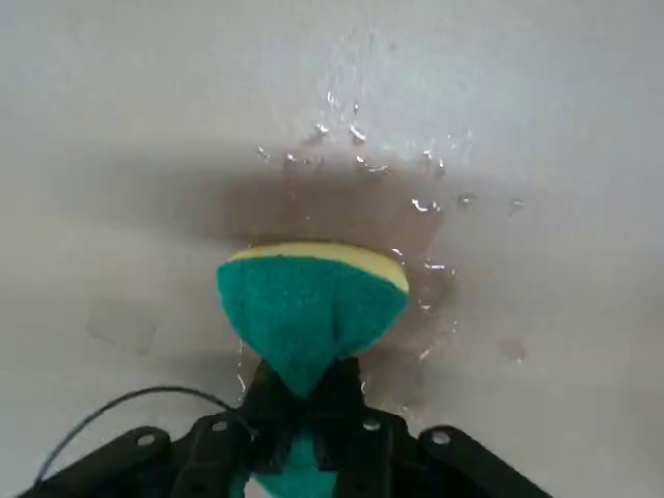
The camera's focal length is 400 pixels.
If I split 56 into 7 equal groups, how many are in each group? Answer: Each group has 8.
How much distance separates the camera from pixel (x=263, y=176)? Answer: Pixel (x=263, y=176) sits about 6.1 inches away.
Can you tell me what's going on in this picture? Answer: A black gripper is pinching a green and yellow sponge over a pale surface with a brownish stain and drops of liquid on it.
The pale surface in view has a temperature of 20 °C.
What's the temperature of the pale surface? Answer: 20 °C
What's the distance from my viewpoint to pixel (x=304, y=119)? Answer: Roughly 5.9 inches.
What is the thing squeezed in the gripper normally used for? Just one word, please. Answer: Cleaning
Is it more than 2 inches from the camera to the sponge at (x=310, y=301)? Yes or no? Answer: yes
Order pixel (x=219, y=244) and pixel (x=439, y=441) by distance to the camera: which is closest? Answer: Pixel (x=439, y=441) is closer.
